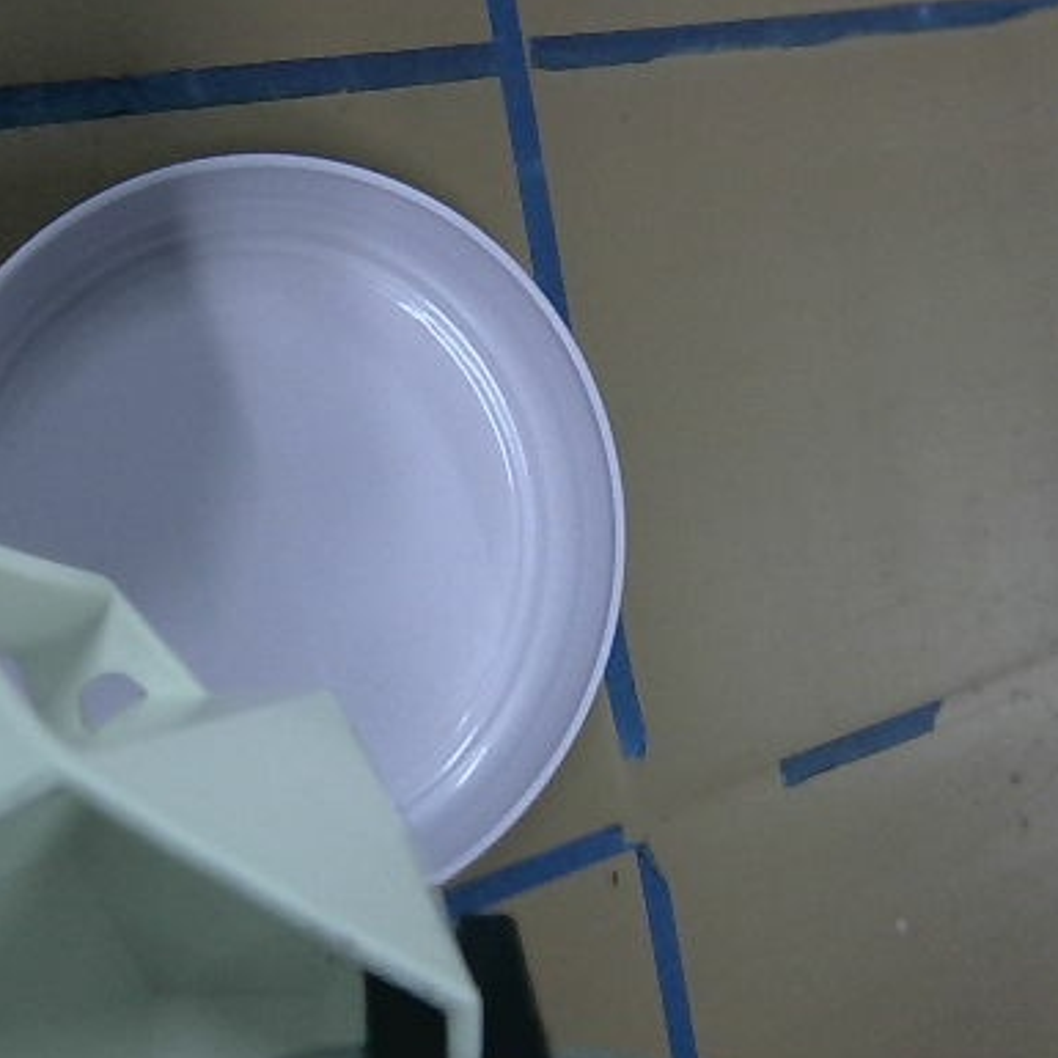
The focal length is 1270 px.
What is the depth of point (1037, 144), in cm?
45.7
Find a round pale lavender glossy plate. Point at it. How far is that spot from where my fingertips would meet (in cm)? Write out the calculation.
Where the fingertips would meet: pixel (451, 980), depth ≈ 16.0 cm
Round pale lavender glossy plate: pixel (265, 394), depth ≈ 34.0 cm
Ahead = object depth − fingertip depth = 34.0 − 16.0 = 18.0 cm
Right of the fingertips ≈ -3.7 cm
Down from the fingertips ≈ -9.1 cm
Distance = √(ahead² + right² + down²) = √(18.0² + (-3.7)² + (-9.1)²) = 20.5 cm
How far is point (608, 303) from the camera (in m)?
0.387
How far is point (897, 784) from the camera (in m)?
0.444
